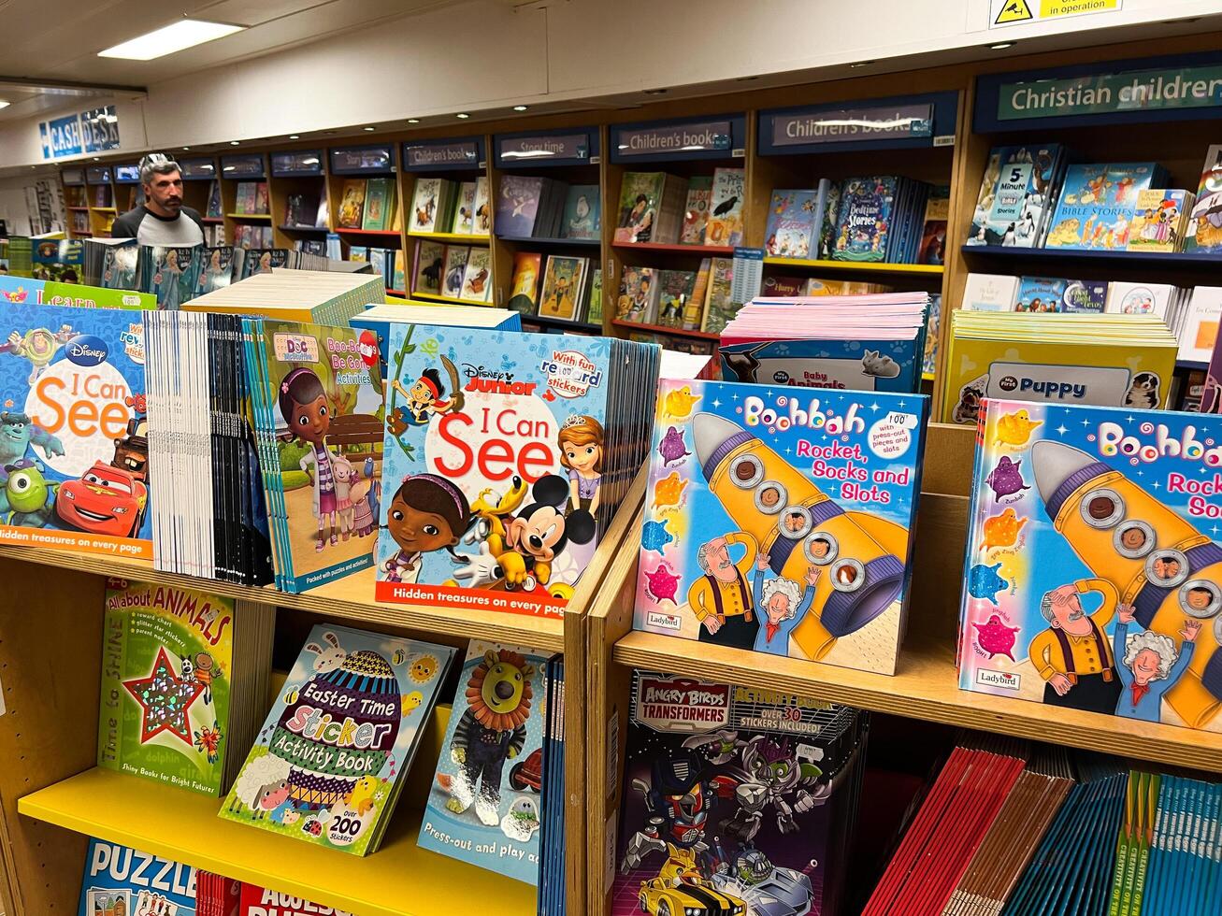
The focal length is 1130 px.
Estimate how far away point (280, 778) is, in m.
1.488
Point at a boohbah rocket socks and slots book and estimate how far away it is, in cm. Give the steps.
Position in the image: (781, 519)
Endpoints: (652, 450), (906, 585)
Span in the image = sqrt((906 - 652)^2 + (585 - 450)^2) = 288 px
Physical span: about 27.0 cm
Depth = focal length * physical span / span in the image = 1130 * 27.0 / 288 = 105.9 cm
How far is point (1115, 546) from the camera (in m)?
0.966
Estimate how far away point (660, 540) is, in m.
1.108
